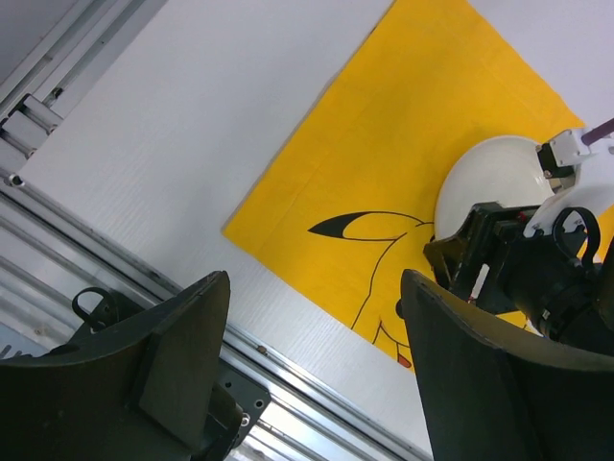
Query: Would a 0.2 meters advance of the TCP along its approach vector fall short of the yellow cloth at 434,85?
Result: Yes
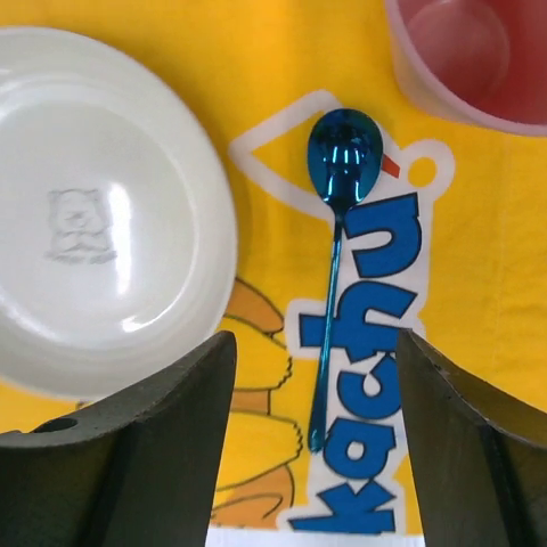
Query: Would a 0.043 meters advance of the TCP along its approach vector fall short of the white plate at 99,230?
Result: Yes
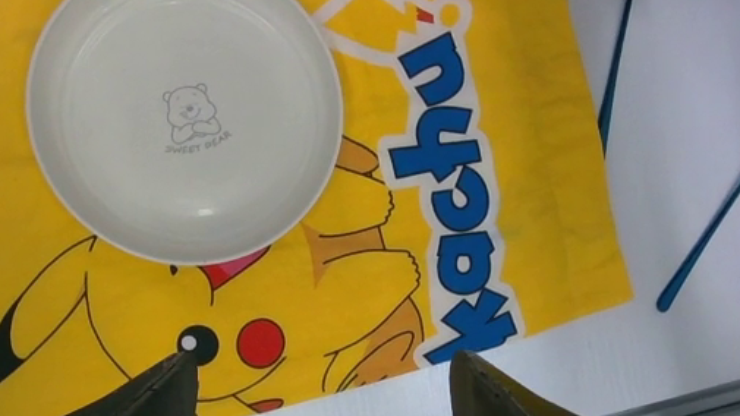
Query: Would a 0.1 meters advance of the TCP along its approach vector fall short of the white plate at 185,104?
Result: Yes
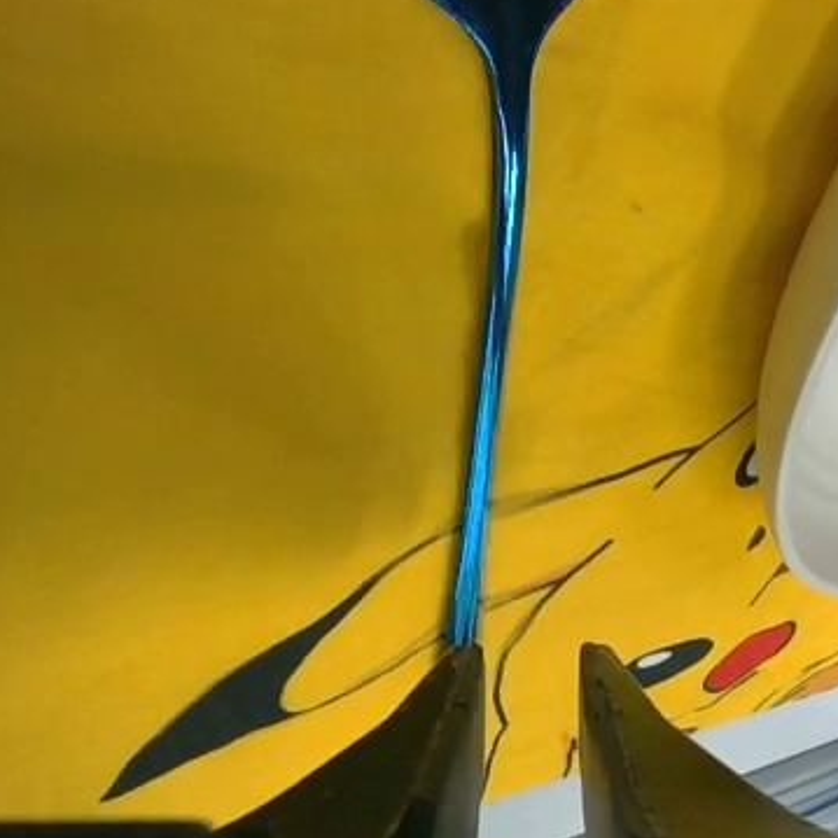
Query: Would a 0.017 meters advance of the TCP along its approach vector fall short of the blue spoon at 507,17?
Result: Yes
